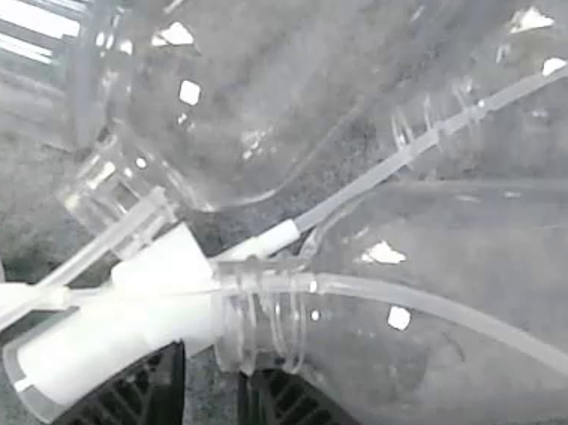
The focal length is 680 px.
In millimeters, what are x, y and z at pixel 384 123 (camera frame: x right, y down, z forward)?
(23, -20, 157)

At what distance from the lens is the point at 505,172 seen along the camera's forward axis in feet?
0.51

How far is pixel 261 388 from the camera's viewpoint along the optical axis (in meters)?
0.12

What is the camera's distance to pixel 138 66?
150 millimetres

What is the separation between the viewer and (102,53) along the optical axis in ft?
0.50

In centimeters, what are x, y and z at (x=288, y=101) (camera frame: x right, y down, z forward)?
(0.1, -2.4, 15.1)

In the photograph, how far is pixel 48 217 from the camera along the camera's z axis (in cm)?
14.9

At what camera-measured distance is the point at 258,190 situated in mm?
152

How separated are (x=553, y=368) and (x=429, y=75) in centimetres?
6.8

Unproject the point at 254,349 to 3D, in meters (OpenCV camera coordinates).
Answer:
(-0.006, 0.026, 0.128)

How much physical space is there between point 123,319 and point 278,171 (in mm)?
49

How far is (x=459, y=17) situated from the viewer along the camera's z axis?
0.16 metres

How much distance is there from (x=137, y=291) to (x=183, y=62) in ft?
0.18

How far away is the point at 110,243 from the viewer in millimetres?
144

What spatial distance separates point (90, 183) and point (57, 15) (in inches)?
1.48

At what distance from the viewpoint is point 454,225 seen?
13.8cm

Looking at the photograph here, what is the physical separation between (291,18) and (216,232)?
5.0 centimetres
